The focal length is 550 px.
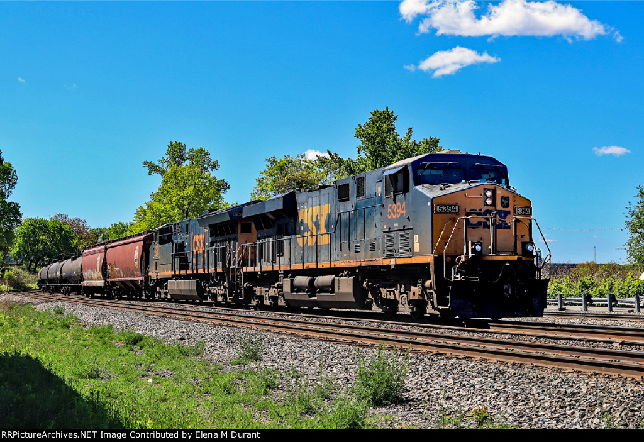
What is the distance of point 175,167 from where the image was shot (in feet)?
191

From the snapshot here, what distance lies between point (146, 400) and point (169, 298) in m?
22.9

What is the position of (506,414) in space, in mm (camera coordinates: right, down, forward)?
(2134, 2239, 6355)

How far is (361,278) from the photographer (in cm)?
1612

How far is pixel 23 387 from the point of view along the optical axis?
7875mm

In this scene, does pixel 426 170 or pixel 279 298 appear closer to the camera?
pixel 426 170

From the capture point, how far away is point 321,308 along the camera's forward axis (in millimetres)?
20125

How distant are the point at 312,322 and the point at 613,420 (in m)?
10.0

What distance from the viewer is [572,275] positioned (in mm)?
33125

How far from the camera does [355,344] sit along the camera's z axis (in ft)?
36.7

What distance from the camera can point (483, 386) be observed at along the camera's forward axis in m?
7.53

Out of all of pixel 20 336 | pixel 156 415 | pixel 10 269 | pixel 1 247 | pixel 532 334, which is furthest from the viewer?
pixel 10 269

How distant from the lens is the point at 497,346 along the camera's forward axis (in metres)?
10.4

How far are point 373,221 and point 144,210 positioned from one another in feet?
173

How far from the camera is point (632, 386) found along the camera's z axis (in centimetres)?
704

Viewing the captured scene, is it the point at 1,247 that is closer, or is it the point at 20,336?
the point at 20,336

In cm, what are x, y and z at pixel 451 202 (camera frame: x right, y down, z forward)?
(309, -43, 1308)

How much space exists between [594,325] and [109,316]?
51.8 feet

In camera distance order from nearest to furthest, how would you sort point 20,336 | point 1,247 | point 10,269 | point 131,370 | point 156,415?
point 156,415
point 131,370
point 20,336
point 1,247
point 10,269

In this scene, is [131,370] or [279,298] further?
[279,298]

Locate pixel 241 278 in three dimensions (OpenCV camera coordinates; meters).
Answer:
(-3.24, 2.32, 22.03)

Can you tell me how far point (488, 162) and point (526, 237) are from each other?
7.45 ft

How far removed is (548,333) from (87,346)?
10.7 metres
